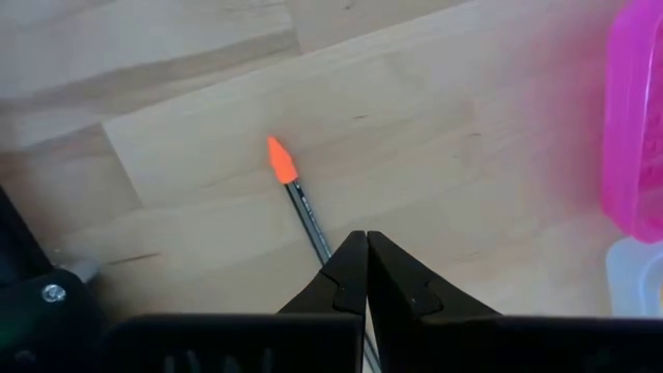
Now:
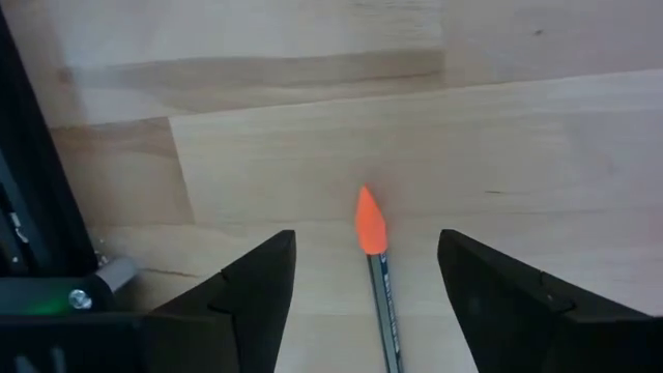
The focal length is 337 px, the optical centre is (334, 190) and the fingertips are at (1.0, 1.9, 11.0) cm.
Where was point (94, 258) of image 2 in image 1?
[53, 268]
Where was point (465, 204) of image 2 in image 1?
[342, 130]
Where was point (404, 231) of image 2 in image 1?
[307, 161]
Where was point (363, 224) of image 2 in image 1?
[275, 163]
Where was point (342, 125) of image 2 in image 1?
[239, 97]
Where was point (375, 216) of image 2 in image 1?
[283, 154]
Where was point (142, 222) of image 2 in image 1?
[94, 221]
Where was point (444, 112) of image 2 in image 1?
[307, 70]
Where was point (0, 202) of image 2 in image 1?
out of view
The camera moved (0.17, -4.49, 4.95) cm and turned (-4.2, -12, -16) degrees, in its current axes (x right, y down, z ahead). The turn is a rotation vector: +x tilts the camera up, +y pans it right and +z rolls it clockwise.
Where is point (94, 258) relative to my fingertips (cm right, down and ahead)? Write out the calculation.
In image 1: (53, 268)
Lens distortion: small
With the camera's turn undone = (53, 268) rotated by (4.2, 12, 16) degrees = (151, 174)
Shift in y = 174 - 258 = -84 px
Pixels from centre = 174 - 190 = -16 px
Depth = (focal length * move down - pixels from centre * move ahead) / shift = (337 * (-4.49) - (-16) * 4.95) / (-84) = (-1513.13 - (-79.2)) / (-84) = -1433.93 / (-84) = 17.1 cm
Right of the camera ~ -12.4 cm
Down from the camera ~ 3.5 cm
From the fingertips = (right, down, depth) - fingertips = (-12.4, 3.5, 17.1) - (1.0, 1.9, 11.0) = (-13.4, 1.6, 6.1) cm
If I closed now, would that point be between the fingertips? no
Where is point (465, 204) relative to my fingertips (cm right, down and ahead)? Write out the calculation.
In image 1: (342, 130)
Lens distortion: small
With the camera's turn undone = (342, 130) rotated by (4.2, 12, 16) degrees = (435, 117)
Shift in y = 117 - 204 = -87 px
Pixels from centre = 117 - 190 = -73 px
Depth = (focal length * move down - pixels from centre * move ahead) / shift = (337 * (-4.49) - (-73) * 4.95) / (-87) = (-1513.13 - (-361.35)) / (-87) = -1151.78 / (-87) = 13.2 cm
Right of the camera = (x - centre x) * depth / focal length = (465 - 334) * 13.2 / 337 = 5.1 cm
Down from the camera = (y - centre y) * depth / focal length = (204 - 190) * 13.2 / 337 = 0.5 cm
From the fingertips = (right, down, depth) - fingertips = (5.1, 0.5, 13.2) - (1.0, 1.9, 11.0) = (4.1, -1.4, 2.2) cm
If I closed now, would that point be between the fingertips? no
